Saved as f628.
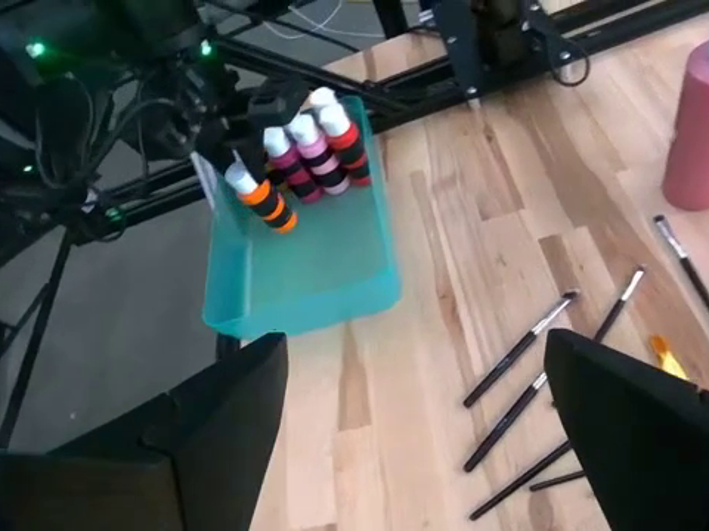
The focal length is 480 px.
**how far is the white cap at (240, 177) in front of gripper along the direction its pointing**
The white cap at (240, 177): 366 millimetres.

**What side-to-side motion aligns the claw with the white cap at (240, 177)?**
Probably 148 millimetres to the left.

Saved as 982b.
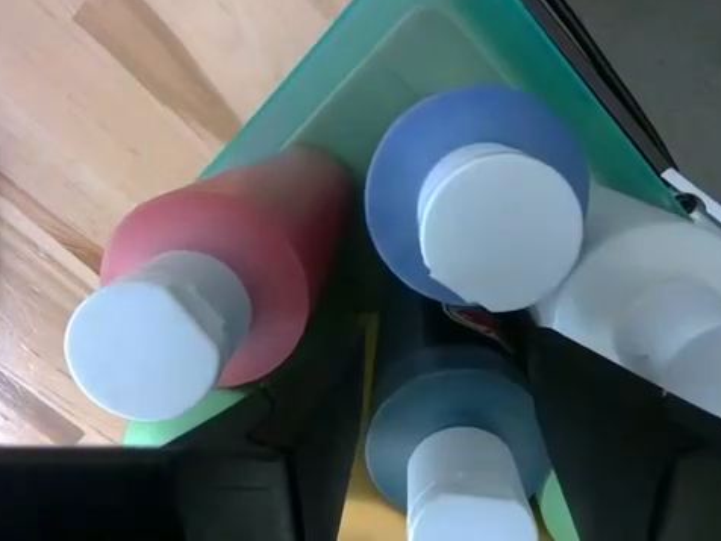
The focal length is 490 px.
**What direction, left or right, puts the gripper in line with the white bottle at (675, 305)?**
Right, judging by the image.

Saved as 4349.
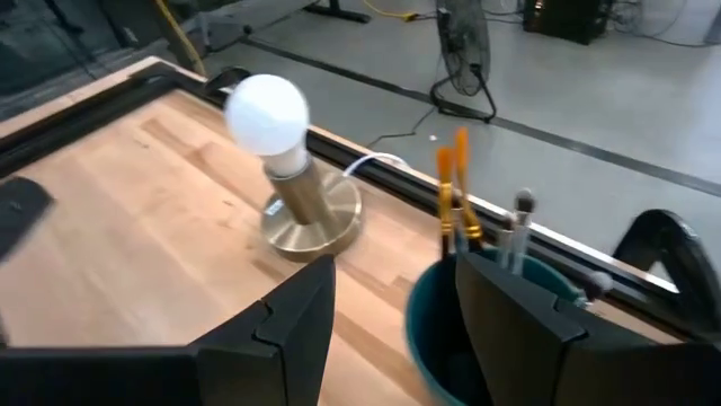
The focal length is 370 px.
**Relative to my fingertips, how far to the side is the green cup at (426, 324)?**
Approximately 19 millimetres to the right.

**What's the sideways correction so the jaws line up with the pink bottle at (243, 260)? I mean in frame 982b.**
Maybe 43 millimetres to the left.

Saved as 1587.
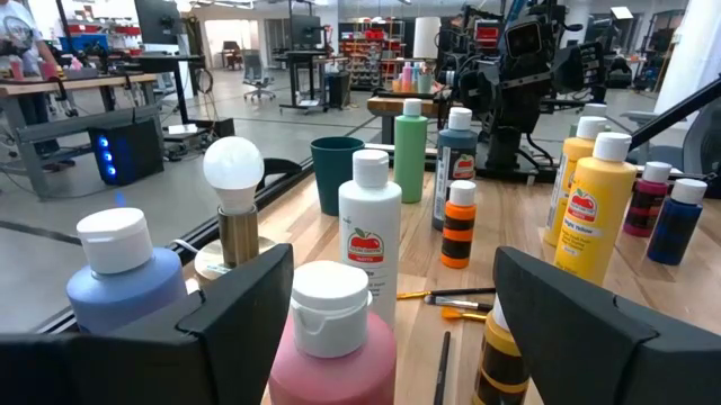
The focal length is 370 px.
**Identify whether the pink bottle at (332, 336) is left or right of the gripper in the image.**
The answer is left.

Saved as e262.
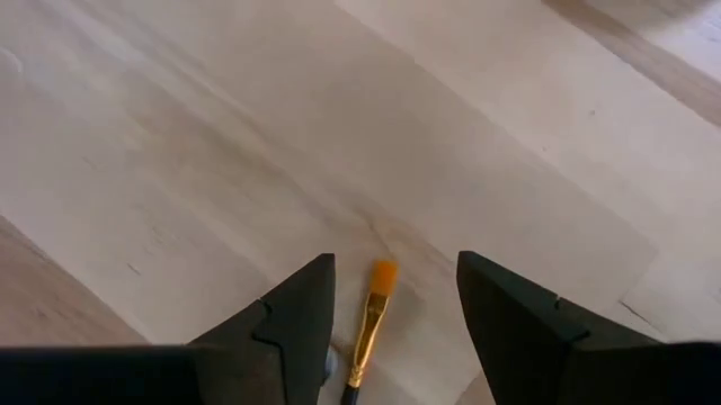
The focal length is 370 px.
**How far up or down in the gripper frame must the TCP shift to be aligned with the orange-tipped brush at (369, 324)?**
Approximately 26 millimetres down.

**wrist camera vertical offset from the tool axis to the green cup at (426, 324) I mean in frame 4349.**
Move 67 millimetres down.

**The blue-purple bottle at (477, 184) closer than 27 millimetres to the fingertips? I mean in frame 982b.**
No.

